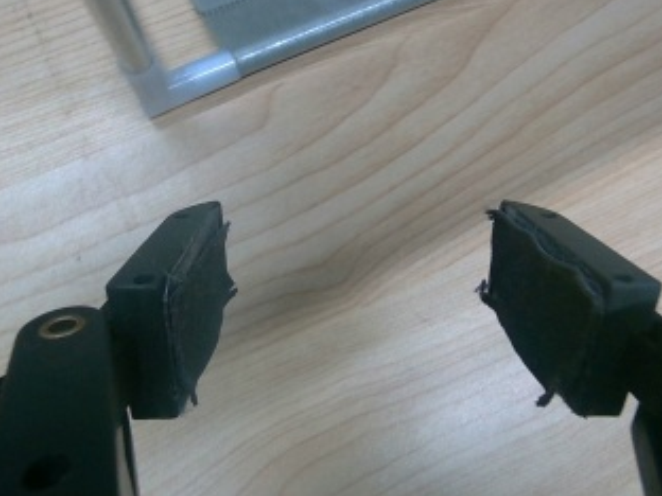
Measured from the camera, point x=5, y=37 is 0.163 metres away.
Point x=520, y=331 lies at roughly 0.096 metres from the camera.
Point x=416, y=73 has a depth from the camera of 0.174 metres.
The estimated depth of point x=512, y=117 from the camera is 0.174 metres.
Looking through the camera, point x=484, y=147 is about 0.171 metres away.
